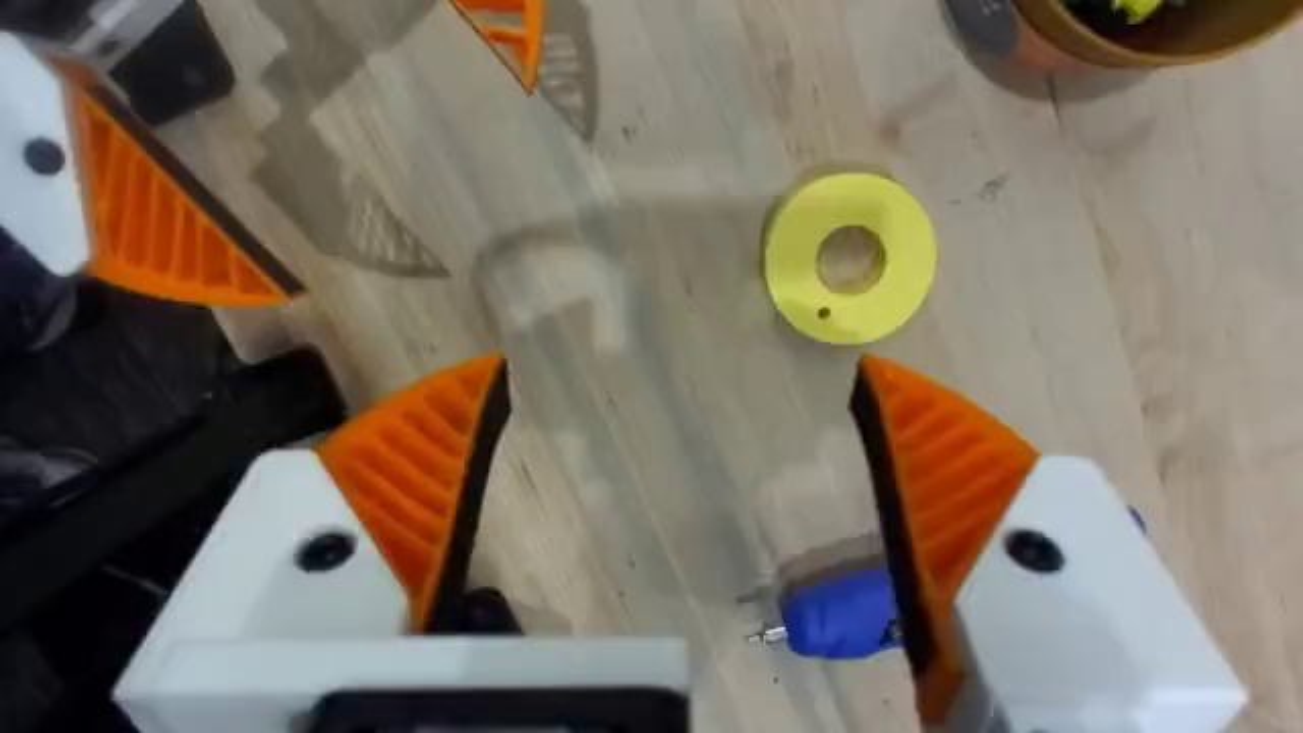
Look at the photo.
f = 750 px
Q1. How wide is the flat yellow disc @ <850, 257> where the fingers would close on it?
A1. 8.9cm

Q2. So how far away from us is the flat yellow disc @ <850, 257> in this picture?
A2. 39.7cm

